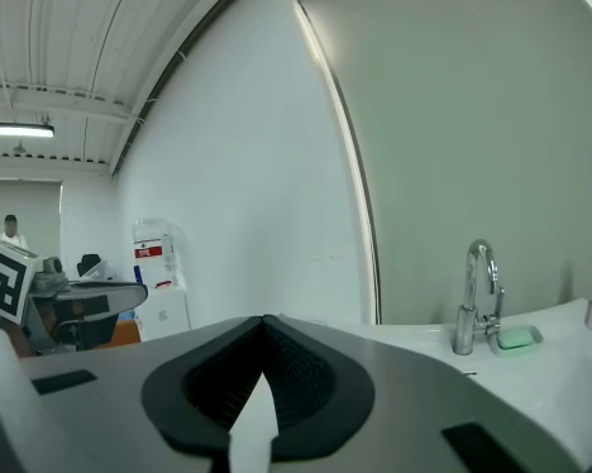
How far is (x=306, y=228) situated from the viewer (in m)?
0.599

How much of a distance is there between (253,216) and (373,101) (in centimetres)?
61.9

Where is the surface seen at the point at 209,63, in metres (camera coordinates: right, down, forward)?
(-0.509, -1.096, 0.852)

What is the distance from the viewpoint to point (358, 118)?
623 millimetres

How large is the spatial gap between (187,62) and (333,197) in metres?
1.649

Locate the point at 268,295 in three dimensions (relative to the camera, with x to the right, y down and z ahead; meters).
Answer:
(-0.098, 0.221, 0.697)

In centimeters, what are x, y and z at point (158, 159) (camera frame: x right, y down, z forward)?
(-113.6, -64.0, 126.9)

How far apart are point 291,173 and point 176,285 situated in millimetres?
1025

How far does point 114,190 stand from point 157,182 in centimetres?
276.5

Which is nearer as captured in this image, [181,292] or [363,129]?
[363,129]

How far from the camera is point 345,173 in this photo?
20.88 inches

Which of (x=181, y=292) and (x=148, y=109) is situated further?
(x=148, y=109)

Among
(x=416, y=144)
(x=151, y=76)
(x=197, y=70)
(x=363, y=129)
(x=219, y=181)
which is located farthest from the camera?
(x=151, y=76)

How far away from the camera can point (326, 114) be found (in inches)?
20.83

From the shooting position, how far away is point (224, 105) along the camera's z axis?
781 millimetres

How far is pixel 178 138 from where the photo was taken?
1.054m

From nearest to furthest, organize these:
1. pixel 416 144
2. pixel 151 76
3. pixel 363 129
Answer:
pixel 416 144 < pixel 363 129 < pixel 151 76

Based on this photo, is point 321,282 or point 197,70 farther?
point 197,70

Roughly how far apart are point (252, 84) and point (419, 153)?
0.722 metres

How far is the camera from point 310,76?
539 mm

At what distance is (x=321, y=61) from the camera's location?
62.0cm

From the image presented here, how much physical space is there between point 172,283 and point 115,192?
334.6 cm

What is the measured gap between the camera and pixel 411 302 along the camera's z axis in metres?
0.590
